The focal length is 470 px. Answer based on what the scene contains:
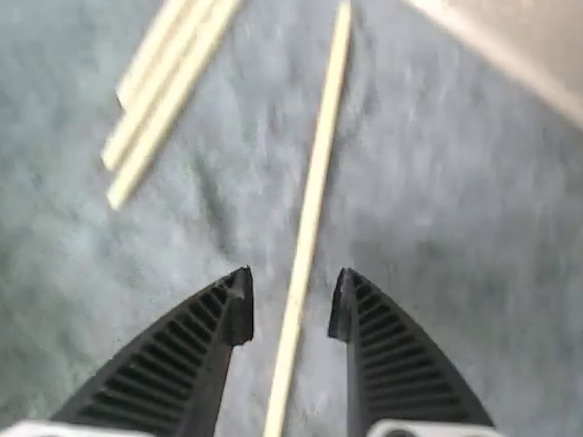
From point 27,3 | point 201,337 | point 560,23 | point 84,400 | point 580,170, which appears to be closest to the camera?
point 84,400

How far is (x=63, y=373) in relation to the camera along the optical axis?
0.587ft

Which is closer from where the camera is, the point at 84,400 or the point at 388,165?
the point at 84,400

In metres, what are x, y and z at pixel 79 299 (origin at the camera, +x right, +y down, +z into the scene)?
(-0.080, 0.031, 0.180)

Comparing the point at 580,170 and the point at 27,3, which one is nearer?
the point at 580,170

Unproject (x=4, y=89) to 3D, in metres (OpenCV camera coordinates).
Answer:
(-0.113, -0.051, 0.187)

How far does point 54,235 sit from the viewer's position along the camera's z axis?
18.2cm

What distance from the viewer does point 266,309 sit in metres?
0.172

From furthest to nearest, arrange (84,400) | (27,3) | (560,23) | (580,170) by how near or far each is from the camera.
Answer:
(27,3) → (580,170) → (560,23) → (84,400)

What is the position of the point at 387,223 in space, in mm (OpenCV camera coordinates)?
(34, 2, 171)

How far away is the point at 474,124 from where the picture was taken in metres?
0.169

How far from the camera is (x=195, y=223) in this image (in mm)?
176

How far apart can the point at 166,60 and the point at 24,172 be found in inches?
2.78

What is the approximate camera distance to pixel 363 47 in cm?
17.3

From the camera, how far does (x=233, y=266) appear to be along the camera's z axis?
0.174 metres

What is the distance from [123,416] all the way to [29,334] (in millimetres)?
123

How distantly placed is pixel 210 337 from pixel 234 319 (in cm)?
1.3

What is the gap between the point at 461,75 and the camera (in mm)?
170

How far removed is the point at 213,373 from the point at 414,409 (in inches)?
1.59

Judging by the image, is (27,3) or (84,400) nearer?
(84,400)

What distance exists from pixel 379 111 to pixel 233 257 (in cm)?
7.6

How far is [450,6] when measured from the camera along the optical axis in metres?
0.165

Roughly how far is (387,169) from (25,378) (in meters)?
0.156
